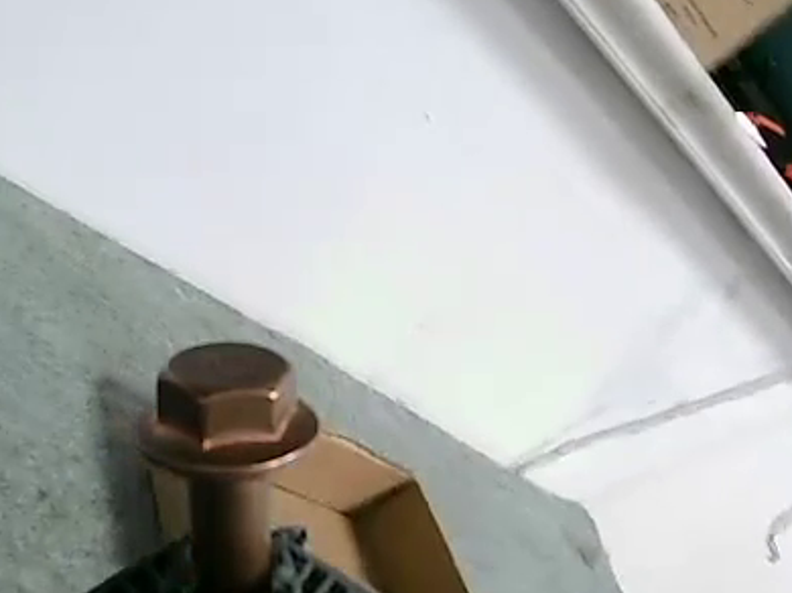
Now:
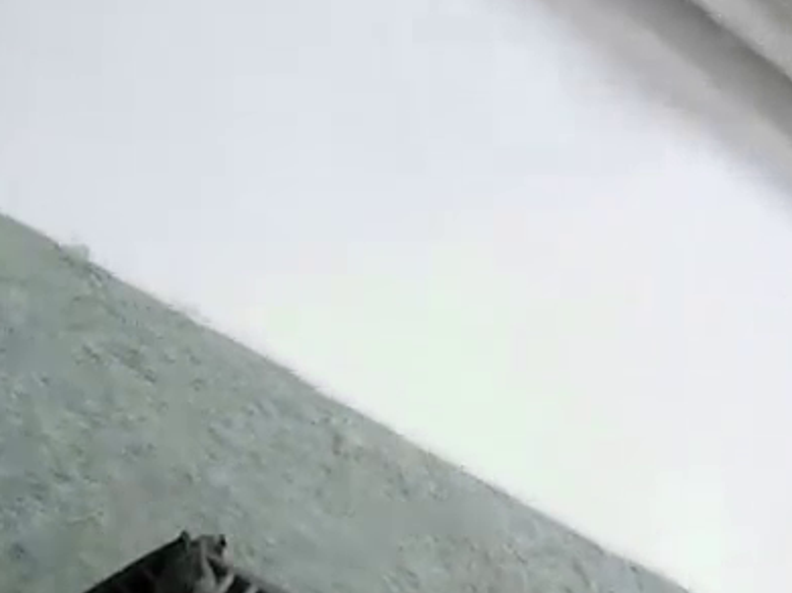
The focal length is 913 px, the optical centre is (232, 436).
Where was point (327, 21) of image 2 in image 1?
out of view
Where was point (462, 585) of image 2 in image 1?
[94, 350]
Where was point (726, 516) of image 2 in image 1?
[350, 283]
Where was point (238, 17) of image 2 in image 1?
out of view
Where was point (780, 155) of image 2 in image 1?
out of view
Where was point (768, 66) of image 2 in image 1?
out of view
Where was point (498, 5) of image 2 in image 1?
out of view
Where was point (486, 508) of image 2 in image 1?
[128, 275]
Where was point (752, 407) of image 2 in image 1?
[373, 176]
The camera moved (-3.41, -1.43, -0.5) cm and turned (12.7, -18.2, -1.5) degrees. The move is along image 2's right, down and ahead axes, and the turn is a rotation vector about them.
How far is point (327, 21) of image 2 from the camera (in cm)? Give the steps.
In image 1: out of view, so can't triangulate
Depth by eye: about 39.6 cm
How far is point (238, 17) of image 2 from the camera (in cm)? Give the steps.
In image 1: out of view, so can't triangulate
Depth by eye: about 39.8 cm
